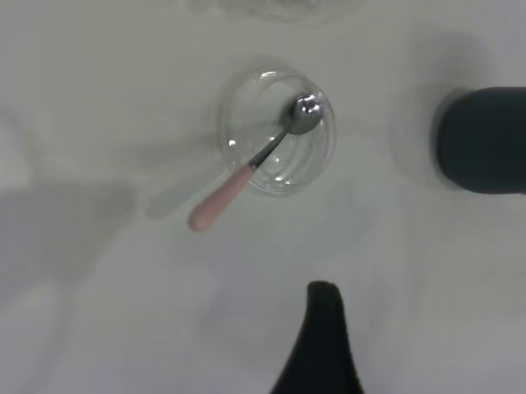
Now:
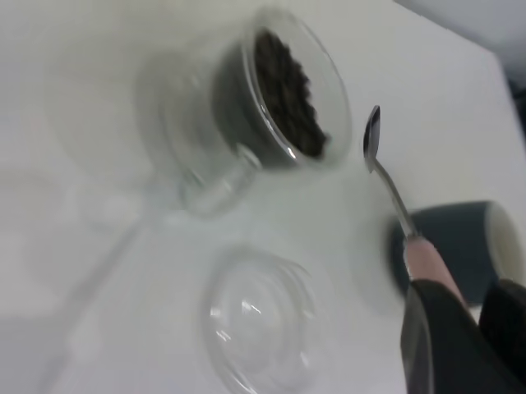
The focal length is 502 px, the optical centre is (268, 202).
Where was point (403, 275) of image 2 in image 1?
[446, 149]
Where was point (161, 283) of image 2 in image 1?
[197, 69]
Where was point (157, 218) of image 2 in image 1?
[206, 13]
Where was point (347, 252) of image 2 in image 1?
[393, 110]
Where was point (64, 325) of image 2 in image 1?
[108, 70]
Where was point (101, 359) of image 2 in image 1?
[133, 107]
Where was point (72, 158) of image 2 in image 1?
out of view
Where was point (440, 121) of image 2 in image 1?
out of view
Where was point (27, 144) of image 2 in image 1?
out of view
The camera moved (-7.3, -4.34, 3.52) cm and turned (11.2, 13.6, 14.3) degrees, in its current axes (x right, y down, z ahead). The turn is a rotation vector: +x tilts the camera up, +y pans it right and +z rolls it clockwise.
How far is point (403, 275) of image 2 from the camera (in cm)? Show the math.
Same point in image 1: (446, 149)
Lens distortion: small
Without the rotation = (446, 149) rotated by (-11.2, -13.6, -14.3) degrees = (315, 222)
Disparity in x = 315 - 403 = -88 px
Pixels from centre = 315 - 268 = 47 px
Depth = (focal length * move right - pixels from centre * move ahead) / disparity = (502 * (-7.3) - 47 * 3.52) / (-88) = (-3664.6 - 165.44) / (-88) = -3830.04 / (-88) = 43.5 cm
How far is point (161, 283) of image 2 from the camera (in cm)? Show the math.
Same point in image 1: (197, 69)
Lens distortion: small
Without the rotation = (197, 69) rotated by (-11.2, -13.6, -14.3) degrees = (53, 201)
Disparity in x = 53 - 161 = -108 px
Pixels from centre = 53 - 268 = -215 px
Depth = (focal length * move right - pixels from centre * move ahead) / disparity = (502 * (-7.3) - (-215) * 3.52) / (-108) = (-3664.6 - (-756.8)) / (-108) = -2907.8 / (-108) = 26.9 cm
